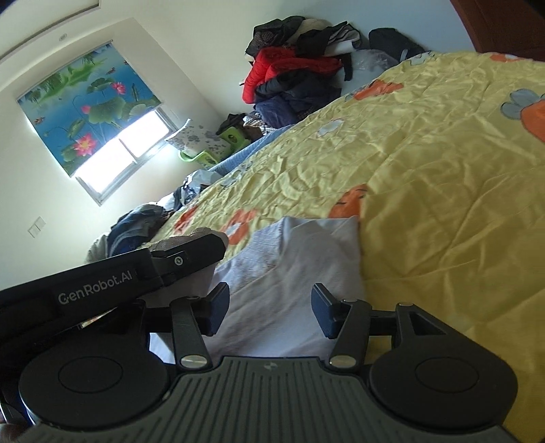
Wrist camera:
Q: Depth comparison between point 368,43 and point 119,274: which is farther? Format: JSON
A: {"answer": "point 368,43"}
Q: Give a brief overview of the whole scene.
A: A black gripper is in the foreground, in front of a pale greyish garment lying on a yellow patterned sheet. Piles of clothes, including something red and several dark items, are farther back. The view is tilted, with white walls and a bright window partly covered by a printed blind on the left.
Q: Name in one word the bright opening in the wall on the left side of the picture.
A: Window
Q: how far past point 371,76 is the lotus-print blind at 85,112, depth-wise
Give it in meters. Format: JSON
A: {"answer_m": 0.568}
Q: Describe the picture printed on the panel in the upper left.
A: It shows pink flowers and green leaves on a blue background.
